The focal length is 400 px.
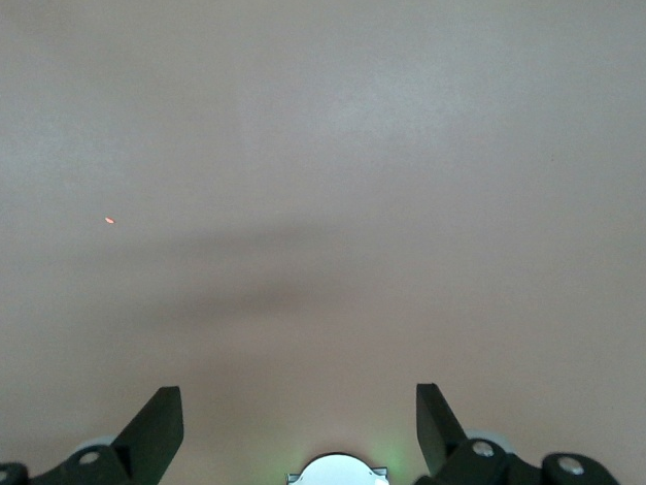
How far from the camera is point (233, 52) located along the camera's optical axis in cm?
58.1

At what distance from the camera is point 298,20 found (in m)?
0.569

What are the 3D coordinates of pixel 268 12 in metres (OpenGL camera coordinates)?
(-0.078, 0.328, -0.568)

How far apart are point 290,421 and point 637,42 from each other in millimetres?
801

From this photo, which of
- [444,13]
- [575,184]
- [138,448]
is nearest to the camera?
[138,448]

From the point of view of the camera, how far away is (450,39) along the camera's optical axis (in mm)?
569

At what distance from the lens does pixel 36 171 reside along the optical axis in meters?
0.628

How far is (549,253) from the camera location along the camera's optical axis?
0.630 metres

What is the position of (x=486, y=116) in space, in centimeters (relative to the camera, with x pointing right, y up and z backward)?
(24.4, 18.8, -59.0)

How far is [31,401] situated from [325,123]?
715 millimetres

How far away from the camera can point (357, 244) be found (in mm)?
637

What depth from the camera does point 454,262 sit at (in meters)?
0.639

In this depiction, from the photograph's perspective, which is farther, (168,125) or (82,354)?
(82,354)

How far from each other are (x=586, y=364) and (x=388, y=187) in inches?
18.05

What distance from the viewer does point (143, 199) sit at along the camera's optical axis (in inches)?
24.90

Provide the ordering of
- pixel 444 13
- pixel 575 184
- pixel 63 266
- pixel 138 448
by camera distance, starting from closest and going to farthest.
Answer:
pixel 138 448, pixel 444 13, pixel 575 184, pixel 63 266

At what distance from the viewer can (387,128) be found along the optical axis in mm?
598

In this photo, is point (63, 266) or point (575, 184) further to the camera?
point (63, 266)

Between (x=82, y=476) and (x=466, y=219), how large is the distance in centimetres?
60.5

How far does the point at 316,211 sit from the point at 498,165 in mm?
286

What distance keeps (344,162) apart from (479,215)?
0.743ft

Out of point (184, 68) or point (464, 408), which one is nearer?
point (184, 68)

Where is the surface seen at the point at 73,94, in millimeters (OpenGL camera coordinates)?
(-377, 223, -601)
